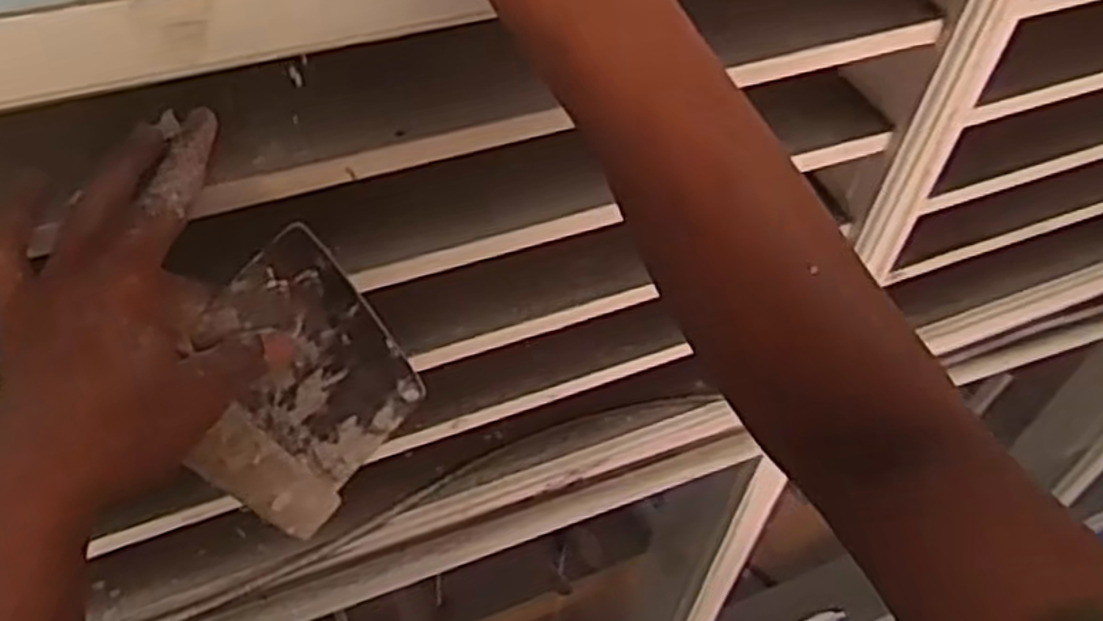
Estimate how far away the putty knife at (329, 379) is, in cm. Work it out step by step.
Opposite edges: (339, 264), (184, 465)
Physical size across the line of sight ≈ 12.7 cm
Size in pixels = √((339 − 184)² + (465 − 264)²) = 254 px
Focal length ≈ 990 px
Depth = focal length × physical size ÷ size in pixels = 990 × 12.7 ÷ 254 = 49.5 cm
